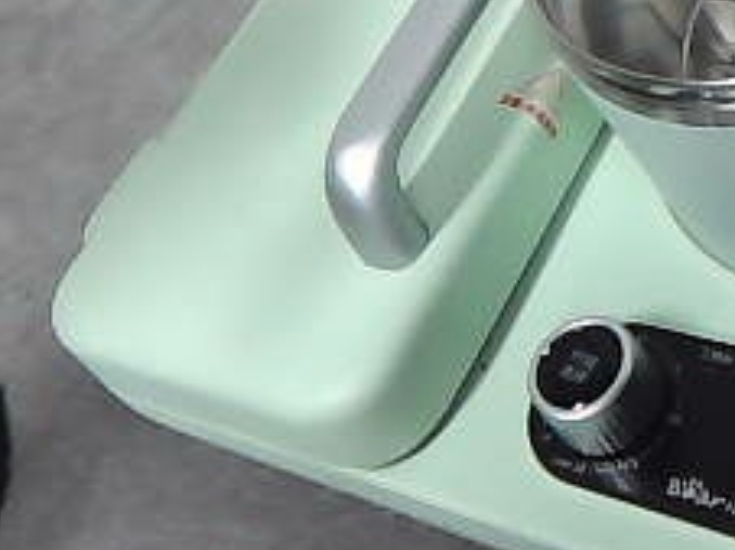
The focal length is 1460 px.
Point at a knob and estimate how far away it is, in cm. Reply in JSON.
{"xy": [596, 382], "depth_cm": 39.4}
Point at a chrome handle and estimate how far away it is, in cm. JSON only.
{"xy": [378, 219], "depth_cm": 42.7}
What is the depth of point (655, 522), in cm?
38.0
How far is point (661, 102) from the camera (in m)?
0.362
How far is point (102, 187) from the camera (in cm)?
69.8
